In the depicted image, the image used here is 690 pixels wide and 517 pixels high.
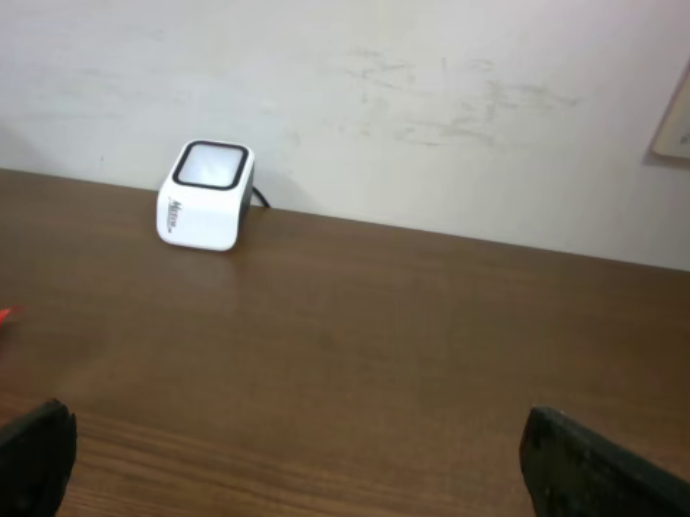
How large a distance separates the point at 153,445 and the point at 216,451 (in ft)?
0.13

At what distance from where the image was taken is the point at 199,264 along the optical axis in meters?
0.47

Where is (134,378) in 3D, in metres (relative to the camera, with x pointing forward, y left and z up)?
(0.323, 0.152, -0.087)

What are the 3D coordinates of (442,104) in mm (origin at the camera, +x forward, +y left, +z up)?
(563, -113, 182)

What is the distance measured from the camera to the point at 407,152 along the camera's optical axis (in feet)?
1.94

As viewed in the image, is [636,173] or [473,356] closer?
[473,356]

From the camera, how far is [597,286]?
56.6 cm

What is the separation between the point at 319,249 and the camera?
54.4 centimetres

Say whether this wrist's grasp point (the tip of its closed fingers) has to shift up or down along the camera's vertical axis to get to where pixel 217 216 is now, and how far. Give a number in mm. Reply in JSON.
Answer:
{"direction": "up", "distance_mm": 79}

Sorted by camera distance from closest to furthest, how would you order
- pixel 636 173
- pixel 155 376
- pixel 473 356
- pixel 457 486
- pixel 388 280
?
1. pixel 457 486
2. pixel 155 376
3. pixel 473 356
4. pixel 388 280
5. pixel 636 173

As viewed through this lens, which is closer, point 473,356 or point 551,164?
point 473,356

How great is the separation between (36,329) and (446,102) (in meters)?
0.49

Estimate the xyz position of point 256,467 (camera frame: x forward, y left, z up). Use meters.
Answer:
(0.279, 0.054, -0.127)

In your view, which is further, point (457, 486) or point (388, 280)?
point (388, 280)

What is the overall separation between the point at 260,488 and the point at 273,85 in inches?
17.96

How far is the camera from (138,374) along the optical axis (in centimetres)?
32.8

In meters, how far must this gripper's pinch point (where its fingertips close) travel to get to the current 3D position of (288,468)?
0.21

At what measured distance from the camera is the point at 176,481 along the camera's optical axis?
26.0 cm

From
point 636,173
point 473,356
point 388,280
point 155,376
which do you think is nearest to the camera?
point 155,376

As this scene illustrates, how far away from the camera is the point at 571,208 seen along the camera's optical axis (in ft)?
2.02

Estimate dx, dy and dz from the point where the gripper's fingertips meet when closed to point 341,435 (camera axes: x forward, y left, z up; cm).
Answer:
(21.7, -0.7, -8.4)

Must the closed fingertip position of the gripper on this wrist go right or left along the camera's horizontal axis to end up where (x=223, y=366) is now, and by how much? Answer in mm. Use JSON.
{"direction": "left", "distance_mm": 83}

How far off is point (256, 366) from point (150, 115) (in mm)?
402

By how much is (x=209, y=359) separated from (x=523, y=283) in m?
0.36

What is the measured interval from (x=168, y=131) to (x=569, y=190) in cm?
51.4

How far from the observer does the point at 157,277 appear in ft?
1.45

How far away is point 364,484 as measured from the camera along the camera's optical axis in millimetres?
282
